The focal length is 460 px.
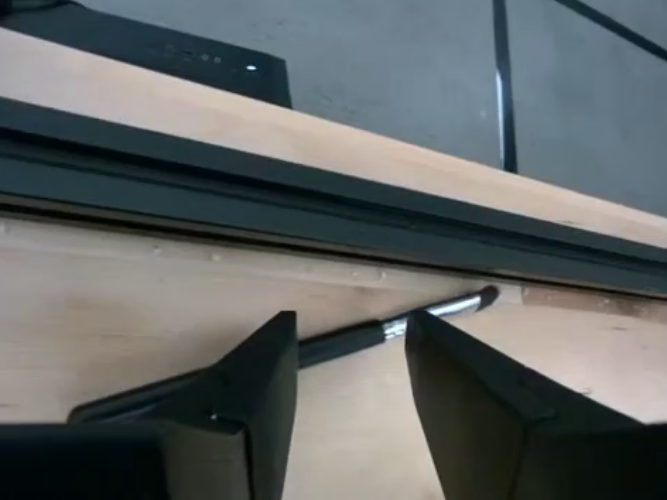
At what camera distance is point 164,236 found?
0.374 feet

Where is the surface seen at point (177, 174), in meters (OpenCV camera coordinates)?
(-0.037, -0.018, 0.107)

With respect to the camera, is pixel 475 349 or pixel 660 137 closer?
pixel 475 349

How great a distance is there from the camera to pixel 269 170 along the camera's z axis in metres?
0.12

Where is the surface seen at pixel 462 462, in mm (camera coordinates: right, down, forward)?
(22, 36, 77)

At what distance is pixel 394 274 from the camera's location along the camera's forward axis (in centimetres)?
14.7

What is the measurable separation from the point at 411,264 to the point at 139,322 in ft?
0.28

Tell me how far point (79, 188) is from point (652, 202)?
234.4 centimetres

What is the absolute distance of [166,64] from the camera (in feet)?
1.54

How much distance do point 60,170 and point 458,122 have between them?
1495 millimetres

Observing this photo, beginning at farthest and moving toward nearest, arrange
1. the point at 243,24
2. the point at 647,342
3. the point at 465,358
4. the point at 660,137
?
the point at 660,137
the point at 243,24
the point at 647,342
the point at 465,358

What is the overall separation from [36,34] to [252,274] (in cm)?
43.8

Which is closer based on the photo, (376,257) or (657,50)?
(376,257)

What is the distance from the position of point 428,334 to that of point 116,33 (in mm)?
500

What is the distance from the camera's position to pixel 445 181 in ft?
0.51

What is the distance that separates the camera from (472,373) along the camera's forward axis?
0.241 feet

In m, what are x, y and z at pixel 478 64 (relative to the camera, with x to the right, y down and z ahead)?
(0.491, -0.630, 1.570)

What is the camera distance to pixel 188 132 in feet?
0.39

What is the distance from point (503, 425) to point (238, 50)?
559mm

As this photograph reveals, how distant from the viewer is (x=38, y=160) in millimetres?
93

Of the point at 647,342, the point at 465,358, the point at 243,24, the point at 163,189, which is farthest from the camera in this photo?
the point at 243,24

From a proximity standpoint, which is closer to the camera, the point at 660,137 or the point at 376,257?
the point at 376,257

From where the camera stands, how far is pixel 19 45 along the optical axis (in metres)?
0.10
